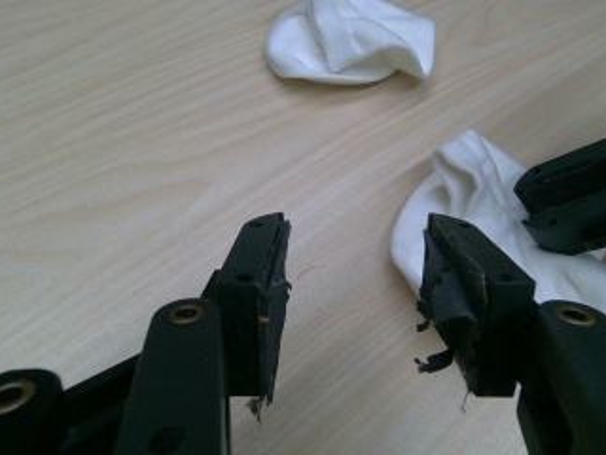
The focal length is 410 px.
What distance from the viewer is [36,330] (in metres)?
0.137

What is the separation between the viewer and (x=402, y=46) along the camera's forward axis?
0.202 metres

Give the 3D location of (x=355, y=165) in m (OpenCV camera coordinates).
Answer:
(0.025, -0.029, 0.191)

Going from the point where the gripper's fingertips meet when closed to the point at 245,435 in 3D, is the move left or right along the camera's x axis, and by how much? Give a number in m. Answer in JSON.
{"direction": "left", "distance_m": 0.033}

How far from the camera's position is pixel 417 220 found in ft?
0.567

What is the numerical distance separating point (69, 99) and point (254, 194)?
102 millimetres

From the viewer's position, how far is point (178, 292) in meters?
0.149

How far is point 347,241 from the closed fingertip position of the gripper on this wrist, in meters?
0.056

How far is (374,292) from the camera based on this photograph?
0.514 feet

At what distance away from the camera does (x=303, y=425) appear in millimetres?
129

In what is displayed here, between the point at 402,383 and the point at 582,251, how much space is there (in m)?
0.088

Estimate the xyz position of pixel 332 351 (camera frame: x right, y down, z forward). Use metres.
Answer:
(0.010, 0.043, 0.143)

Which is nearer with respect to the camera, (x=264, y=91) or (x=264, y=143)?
(x=264, y=143)

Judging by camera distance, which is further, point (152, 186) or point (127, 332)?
point (152, 186)

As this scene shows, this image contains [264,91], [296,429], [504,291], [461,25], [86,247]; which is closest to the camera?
[504,291]

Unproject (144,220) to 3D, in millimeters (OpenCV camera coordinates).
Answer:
(-62, -3, 164)

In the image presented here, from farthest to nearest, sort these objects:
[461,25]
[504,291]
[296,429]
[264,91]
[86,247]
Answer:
1. [461,25]
2. [264,91]
3. [86,247]
4. [296,429]
5. [504,291]

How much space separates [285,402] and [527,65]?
0.252m

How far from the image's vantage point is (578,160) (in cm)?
15.6

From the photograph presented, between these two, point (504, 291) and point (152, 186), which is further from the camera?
point (152, 186)

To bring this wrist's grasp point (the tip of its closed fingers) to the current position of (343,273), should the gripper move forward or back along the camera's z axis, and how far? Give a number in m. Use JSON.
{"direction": "forward", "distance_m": 0.048}

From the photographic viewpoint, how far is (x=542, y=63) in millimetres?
259

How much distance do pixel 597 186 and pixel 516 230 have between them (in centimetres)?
3.4

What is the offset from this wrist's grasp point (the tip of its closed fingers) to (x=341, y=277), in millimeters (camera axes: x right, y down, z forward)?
(0, 13, 47)

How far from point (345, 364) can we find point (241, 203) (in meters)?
0.077

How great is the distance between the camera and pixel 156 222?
0.164 meters

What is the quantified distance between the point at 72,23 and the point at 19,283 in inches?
6.18
